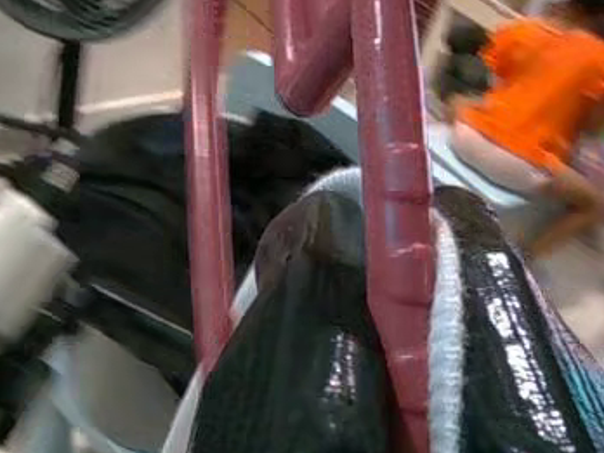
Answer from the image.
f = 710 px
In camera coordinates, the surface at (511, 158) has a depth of 54 inches.
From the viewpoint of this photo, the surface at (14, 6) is 34 inches away.
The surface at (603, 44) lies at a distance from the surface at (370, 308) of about 56 inches.
